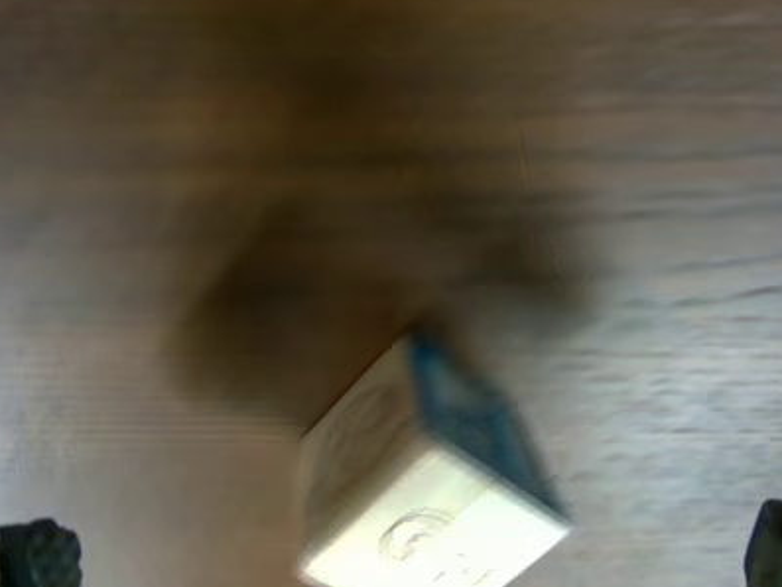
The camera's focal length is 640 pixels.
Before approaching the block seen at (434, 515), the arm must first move 1 cm right and 1 cm up.
